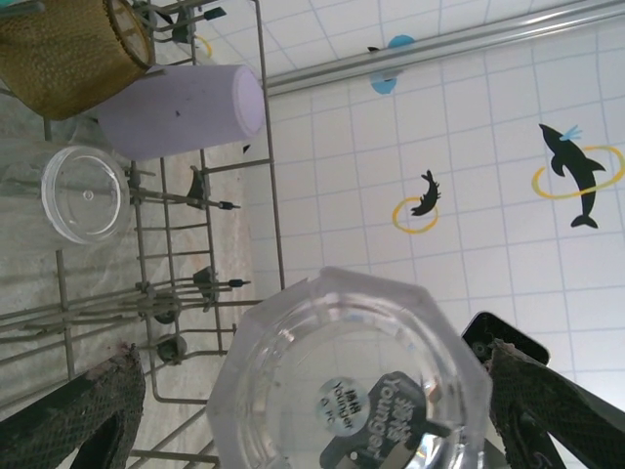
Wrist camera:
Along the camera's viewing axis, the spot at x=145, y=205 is 17.2 in out.
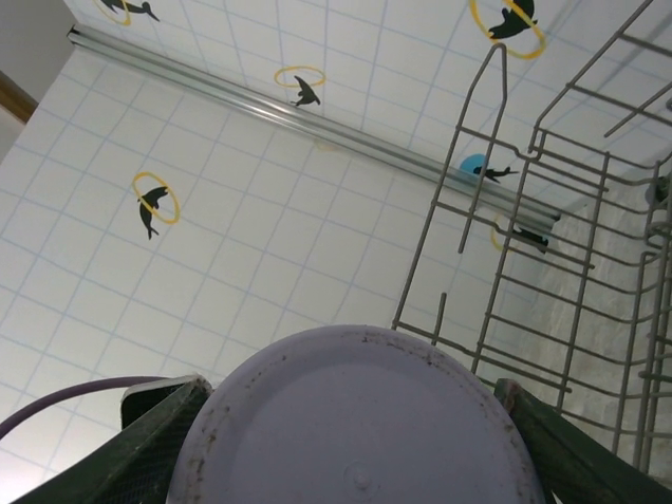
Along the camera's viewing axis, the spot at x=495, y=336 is 27.9 in out.
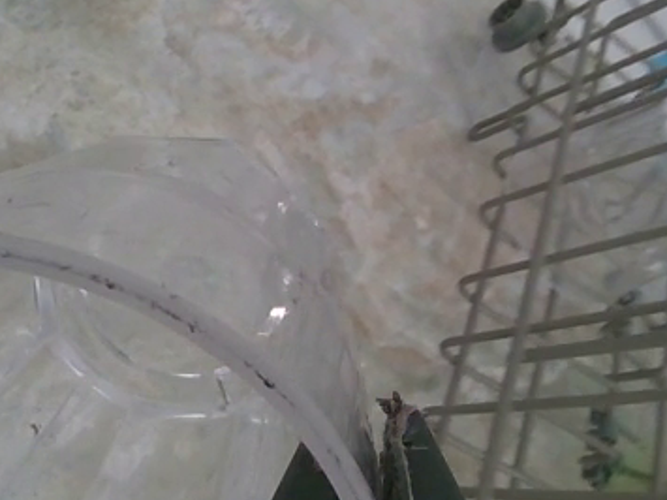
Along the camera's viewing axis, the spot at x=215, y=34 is 11.8 in out.
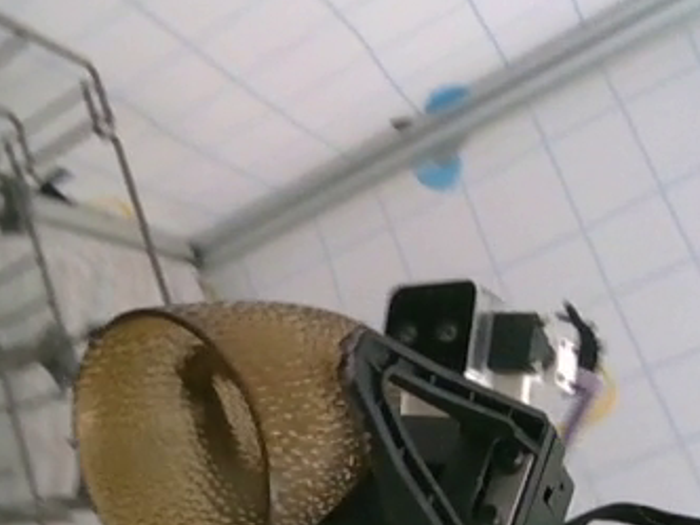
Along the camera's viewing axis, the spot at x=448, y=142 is 33.8 in out.
